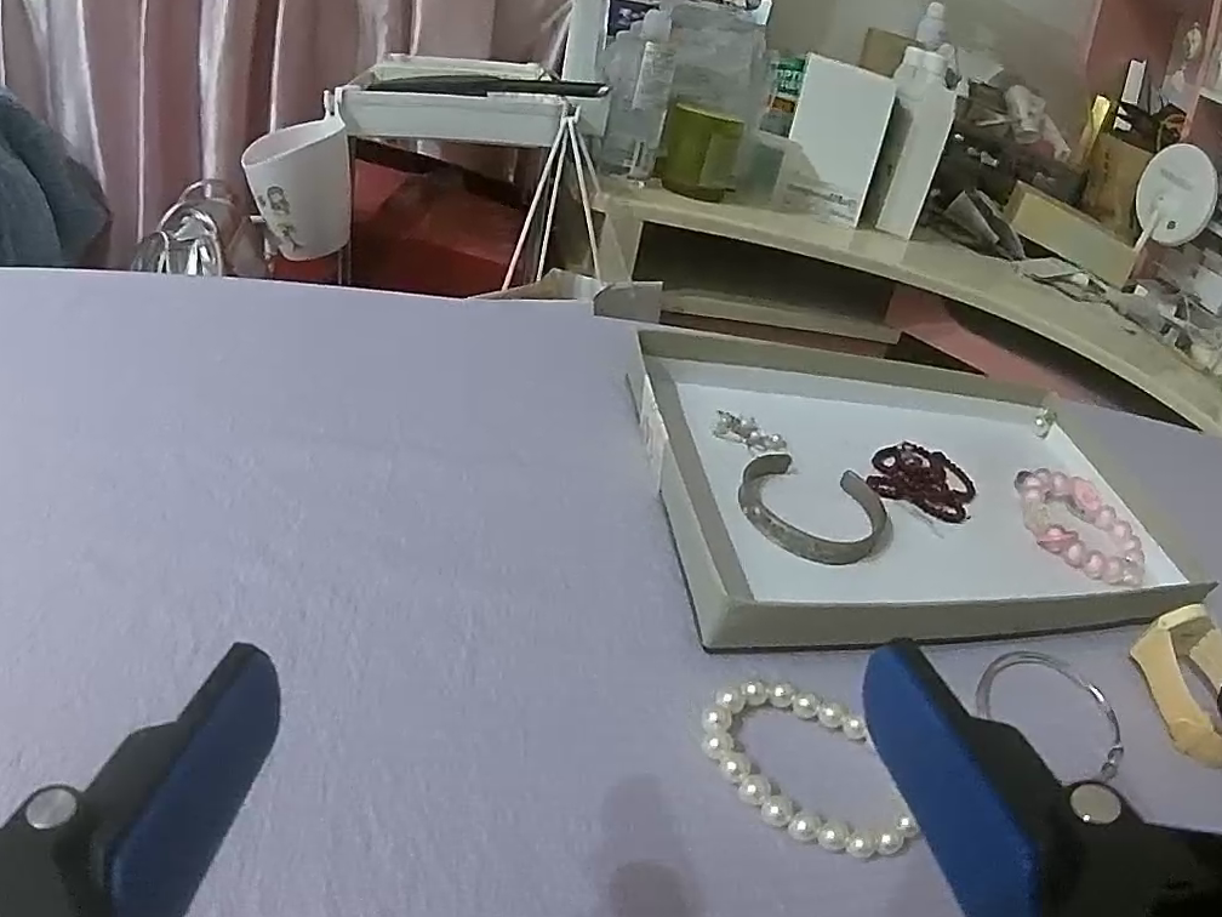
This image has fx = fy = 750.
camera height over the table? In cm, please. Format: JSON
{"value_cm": 19.1}
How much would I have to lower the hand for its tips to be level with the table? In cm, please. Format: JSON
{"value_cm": 8.9}
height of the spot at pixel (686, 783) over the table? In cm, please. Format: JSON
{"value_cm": 0.0}
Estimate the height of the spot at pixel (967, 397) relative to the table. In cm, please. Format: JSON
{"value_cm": 1.9}
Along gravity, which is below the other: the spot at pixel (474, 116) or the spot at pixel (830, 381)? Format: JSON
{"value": "spot at pixel (830, 381)"}
